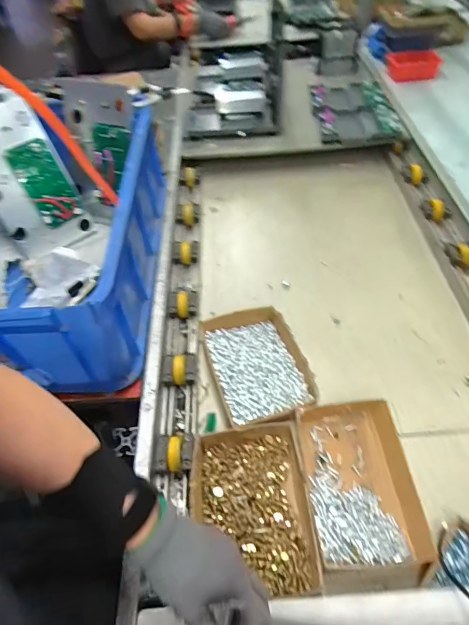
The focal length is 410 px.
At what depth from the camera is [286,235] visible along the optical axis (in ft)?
3.214

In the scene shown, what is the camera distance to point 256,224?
39.89 inches

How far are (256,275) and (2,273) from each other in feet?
1.682

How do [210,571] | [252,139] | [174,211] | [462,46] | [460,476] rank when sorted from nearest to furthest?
1. [210,571]
2. [460,476]
3. [174,211]
4. [252,139]
5. [462,46]

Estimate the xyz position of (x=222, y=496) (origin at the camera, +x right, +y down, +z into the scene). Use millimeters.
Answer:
(-17, 262, 594)

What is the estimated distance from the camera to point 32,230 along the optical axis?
836 mm

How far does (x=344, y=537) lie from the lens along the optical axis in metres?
0.541

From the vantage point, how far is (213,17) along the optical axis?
156.8cm

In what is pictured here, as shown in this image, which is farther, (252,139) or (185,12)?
(185,12)

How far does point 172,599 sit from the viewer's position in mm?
354

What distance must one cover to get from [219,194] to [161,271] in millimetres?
390

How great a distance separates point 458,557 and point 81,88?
1005 mm

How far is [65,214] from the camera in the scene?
84.9cm

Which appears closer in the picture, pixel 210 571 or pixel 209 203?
pixel 210 571

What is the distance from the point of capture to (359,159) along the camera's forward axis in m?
1.102

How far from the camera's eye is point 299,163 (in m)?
1.133

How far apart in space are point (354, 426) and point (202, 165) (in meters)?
0.789

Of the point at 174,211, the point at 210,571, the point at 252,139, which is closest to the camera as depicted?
the point at 210,571

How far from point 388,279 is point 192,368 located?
43.8 centimetres

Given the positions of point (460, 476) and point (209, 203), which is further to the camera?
point (209, 203)

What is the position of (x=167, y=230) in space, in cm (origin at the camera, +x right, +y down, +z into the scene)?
(-14.1, -17.3, 86.4)

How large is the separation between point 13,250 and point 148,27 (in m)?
1.275

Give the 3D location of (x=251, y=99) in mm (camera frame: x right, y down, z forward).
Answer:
(46, -590, 1132)
